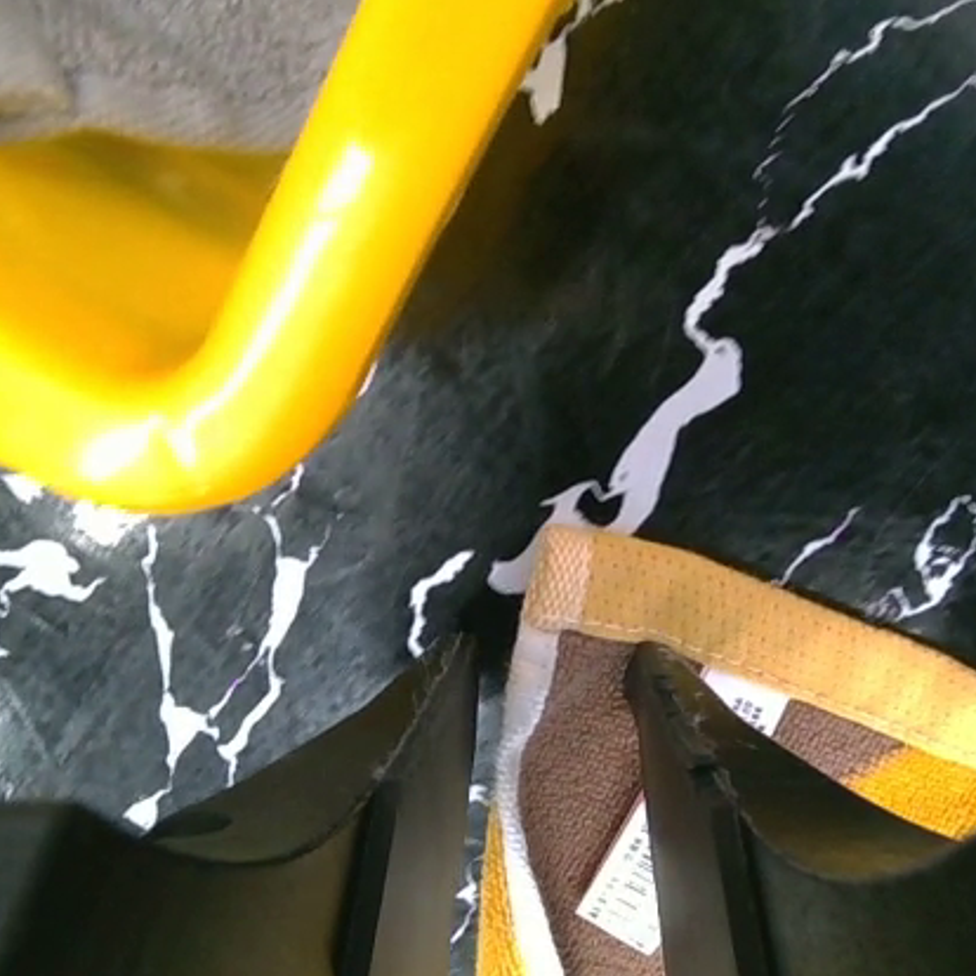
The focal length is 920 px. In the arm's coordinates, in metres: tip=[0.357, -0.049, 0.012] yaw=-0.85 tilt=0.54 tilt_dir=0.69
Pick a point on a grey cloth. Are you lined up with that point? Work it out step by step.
Grey cloth: at (116, 48)
Spot straight below the gripper: (555, 670)
Gap right in the picture ≈ -0.052 m
Gap up in the picture ≈ 0.087 m
Picture right, in the arm's axes = (cos(yaw), sin(yaw)) = (cos(-0.85), sin(-0.85)) = (0.660, -0.751)
Picture up, in the arm's axes = (-sin(yaw), cos(yaw)) = (0.751, 0.660)
Move = gap right · picture right + gap up · picture up = -0.052 · (0.660, -0.751) + 0.087 · (0.751, 0.660) = (0.031, 0.096) m
Target = tip + move = (0.357, -0.049) + (0.031, 0.096) = (0.388, 0.047) m
Distance to move = √(0.031² + 0.096²) = 0.101 m
Lined up (within 0.02 m)? 0.101 ≥ 0.02, so no
